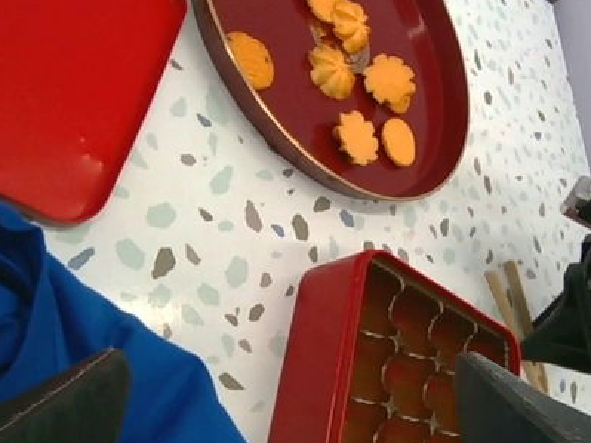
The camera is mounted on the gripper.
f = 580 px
Does pixel (221, 221) lie beyond 55 cm of the camera?
Answer: no
Is pixel (560, 147) less than 60 cm away from where the picture was taken?
Answer: no
how far apart pixel (474, 125) and pixel (221, 221)
Use cm. Roughly is fine. Just the number.
Answer: 36
Need depth of pixel (54, 15) from the camera. Use cm. Roughly is fine. Just the number.
Answer: 33
In this image, which is closer: pixel (474, 125) or pixel (214, 206)?
Answer: pixel (214, 206)
How far back from the lens is pixel (95, 341), in cm? Roughly is fine. Just the number.
Answer: 24
Please tell me the depth of pixel (501, 267) as seen from the camera. Use cm. Roughly is fine. Just the number.
Answer: 57
Distance, pixel (214, 206) to pixel (54, 15), in cm? Roughly is fine. Just the number.
Answer: 13
